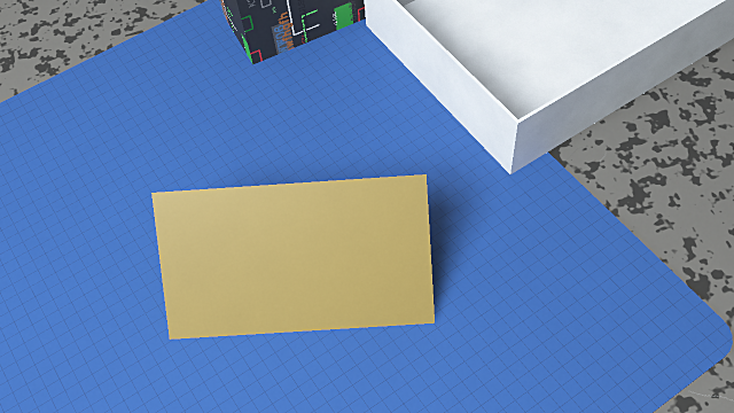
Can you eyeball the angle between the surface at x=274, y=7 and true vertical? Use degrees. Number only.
0

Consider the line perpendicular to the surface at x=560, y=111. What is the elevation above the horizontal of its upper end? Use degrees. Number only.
0

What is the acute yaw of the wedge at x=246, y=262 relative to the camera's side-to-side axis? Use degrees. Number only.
2

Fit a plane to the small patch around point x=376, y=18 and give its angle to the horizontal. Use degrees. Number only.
90

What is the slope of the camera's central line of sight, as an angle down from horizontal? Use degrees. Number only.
57

